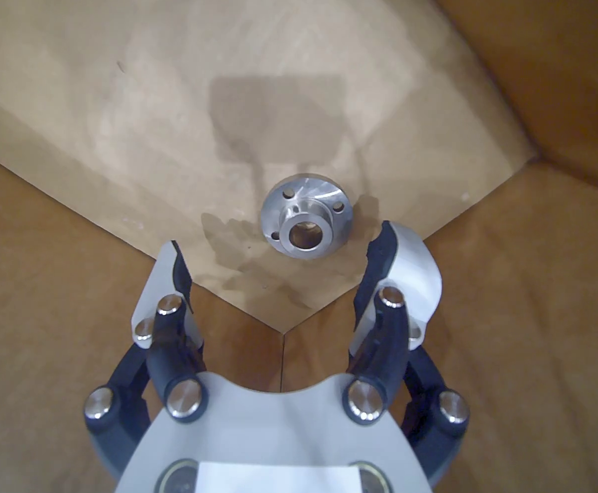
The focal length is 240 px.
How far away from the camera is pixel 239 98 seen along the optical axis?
4.39 inches

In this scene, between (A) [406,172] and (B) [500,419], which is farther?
(A) [406,172]

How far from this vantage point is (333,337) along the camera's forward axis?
0.573ft

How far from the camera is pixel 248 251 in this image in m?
0.168

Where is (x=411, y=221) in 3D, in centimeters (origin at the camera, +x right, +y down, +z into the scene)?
(7.0, -1.5, 15.1)

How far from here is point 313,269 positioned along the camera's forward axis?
0.578 ft

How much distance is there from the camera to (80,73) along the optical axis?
103 mm

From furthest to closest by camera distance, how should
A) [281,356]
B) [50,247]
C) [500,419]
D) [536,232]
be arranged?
[281,356]
[50,247]
[536,232]
[500,419]

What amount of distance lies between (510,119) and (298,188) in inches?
4.51

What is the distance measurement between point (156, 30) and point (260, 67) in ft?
0.165

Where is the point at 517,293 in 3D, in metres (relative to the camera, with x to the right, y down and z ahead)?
(0.094, 0.021, 0.102)

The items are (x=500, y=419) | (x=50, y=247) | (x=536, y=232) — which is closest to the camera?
(x=500, y=419)

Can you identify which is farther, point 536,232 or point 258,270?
point 258,270

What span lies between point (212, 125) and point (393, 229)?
10.4 centimetres

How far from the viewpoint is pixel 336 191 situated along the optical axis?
0.437ft

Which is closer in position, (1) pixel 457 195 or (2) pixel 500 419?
(2) pixel 500 419

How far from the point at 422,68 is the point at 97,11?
6.00 inches

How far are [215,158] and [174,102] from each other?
3.4 centimetres

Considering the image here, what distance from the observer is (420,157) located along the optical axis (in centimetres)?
12.7

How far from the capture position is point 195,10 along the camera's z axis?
0.296ft

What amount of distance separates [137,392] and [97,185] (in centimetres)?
13.5

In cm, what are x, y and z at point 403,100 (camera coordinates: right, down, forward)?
(5.0, -7.0, 11.1)

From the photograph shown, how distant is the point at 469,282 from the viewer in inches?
4.79
